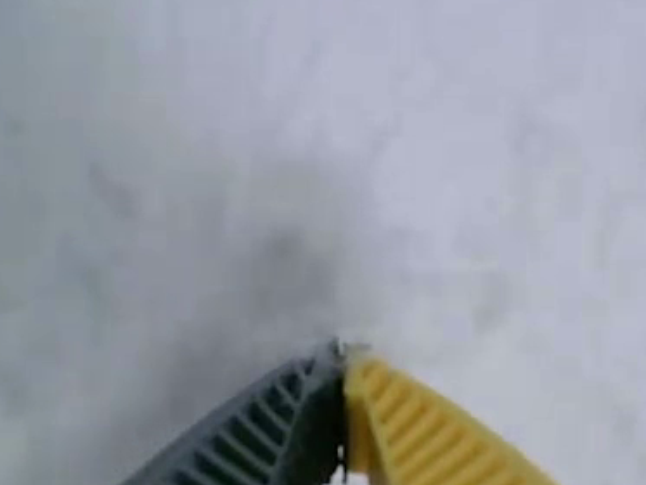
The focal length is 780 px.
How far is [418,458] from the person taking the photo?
0.104 m

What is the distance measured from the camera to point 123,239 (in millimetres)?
142

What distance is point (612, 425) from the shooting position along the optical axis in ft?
0.443

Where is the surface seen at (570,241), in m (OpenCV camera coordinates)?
(0.044, 0.000, 0.136)

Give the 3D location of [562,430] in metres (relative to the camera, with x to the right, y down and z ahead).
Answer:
(0.042, 0.033, 0.136)

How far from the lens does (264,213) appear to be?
5.52 inches

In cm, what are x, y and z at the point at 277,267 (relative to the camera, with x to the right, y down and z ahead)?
(-0.8, 0.4, 14.0)

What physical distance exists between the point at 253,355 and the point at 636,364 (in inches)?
2.67

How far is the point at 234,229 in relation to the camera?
14.1cm

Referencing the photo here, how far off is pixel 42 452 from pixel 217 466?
2.21 inches

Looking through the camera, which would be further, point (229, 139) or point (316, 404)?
point (229, 139)

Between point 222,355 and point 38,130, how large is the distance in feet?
0.169

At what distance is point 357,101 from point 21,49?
0.060 metres

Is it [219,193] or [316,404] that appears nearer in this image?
[316,404]

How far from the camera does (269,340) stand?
0.140 metres

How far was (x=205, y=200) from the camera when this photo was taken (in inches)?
5.56

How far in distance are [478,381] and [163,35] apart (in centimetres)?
8.3

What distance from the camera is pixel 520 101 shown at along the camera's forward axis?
0.136m

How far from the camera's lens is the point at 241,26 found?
0.140 metres
